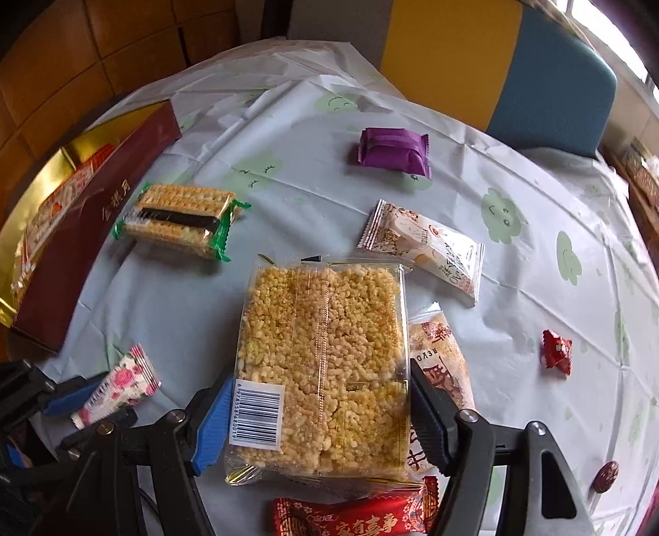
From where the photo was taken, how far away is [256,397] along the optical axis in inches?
3.54

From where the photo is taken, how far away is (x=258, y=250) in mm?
189

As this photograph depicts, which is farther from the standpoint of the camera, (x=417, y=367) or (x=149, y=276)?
(x=149, y=276)

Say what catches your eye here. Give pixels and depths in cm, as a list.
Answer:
- puffed-rice cake pack (321, 366): 9.7 cm
- purple packet (393, 148): 22.2 cm

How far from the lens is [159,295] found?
0.17m

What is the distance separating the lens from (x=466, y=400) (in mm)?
123

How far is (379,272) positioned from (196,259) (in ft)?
0.46

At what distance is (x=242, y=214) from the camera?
203 mm

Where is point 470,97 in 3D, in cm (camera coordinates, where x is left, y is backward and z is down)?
(-43.8, -60.1, -54.1)

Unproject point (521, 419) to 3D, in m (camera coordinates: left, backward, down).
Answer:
(-0.148, -0.134, 0.109)

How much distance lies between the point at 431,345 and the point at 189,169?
0.27 meters

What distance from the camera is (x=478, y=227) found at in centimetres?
21.4

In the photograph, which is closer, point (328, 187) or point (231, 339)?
point (231, 339)

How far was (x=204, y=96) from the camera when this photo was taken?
0.34 m

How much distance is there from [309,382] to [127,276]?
0.18m

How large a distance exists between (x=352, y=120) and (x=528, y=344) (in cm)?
29.5

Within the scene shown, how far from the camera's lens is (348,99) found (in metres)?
0.30

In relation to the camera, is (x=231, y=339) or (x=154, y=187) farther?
(x=154, y=187)
